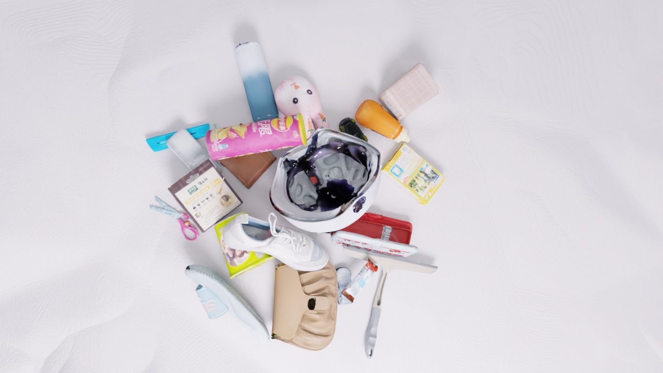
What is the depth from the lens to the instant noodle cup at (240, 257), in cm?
105.9
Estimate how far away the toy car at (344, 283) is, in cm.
112.7
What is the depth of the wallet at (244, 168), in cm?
110.6
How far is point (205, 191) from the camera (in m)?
1.03
